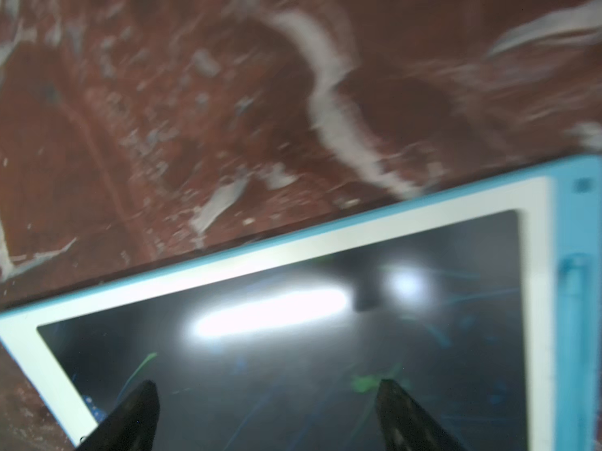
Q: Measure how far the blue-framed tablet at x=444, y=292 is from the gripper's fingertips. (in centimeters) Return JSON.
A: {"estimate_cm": 8.3}
